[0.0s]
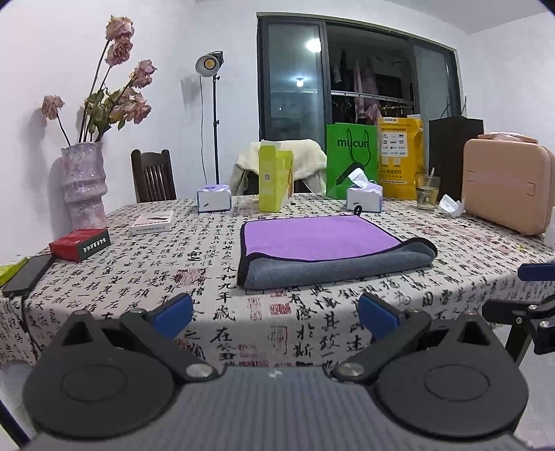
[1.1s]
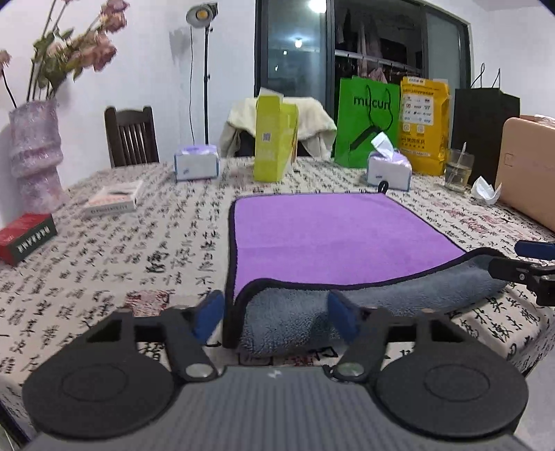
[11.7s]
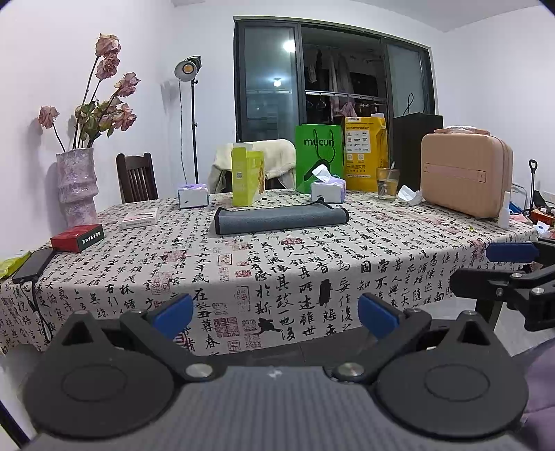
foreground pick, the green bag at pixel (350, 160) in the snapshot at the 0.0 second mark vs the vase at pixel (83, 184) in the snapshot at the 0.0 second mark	vase
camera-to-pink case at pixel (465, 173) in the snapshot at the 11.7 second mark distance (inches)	22.6
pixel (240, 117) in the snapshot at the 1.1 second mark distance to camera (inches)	53.9
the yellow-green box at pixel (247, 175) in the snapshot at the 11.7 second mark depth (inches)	30.4
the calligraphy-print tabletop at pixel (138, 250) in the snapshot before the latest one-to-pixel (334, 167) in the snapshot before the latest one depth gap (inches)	17.0
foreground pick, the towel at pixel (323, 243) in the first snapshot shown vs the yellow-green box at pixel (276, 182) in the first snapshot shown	towel
